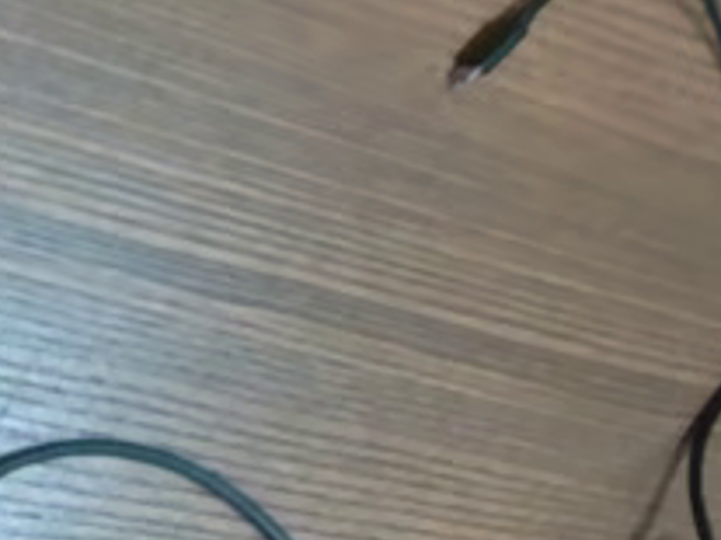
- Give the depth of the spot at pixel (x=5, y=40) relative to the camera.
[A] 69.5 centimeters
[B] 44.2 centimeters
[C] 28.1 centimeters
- C
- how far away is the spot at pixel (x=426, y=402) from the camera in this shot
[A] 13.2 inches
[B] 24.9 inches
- A
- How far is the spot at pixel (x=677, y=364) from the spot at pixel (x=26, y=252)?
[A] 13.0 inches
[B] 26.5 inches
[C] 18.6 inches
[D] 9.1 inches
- D
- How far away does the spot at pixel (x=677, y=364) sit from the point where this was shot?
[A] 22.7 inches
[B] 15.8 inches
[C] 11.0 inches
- B
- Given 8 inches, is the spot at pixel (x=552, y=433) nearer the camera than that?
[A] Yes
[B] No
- B
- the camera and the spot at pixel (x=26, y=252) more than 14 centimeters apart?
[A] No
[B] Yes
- B
